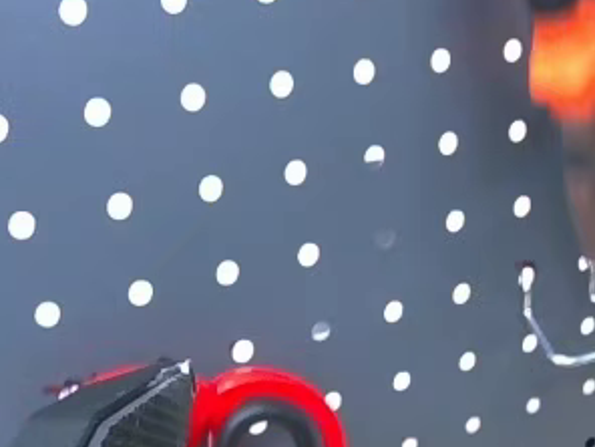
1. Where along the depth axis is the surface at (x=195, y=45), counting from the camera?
About 0.214 metres
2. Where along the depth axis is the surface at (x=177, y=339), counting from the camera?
About 0.226 metres
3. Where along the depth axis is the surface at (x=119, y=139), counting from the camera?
About 0.212 metres
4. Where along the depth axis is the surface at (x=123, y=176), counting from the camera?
About 0.214 metres
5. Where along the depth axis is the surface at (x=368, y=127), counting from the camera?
About 0.232 metres
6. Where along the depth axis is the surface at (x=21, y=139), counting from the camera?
About 0.206 metres
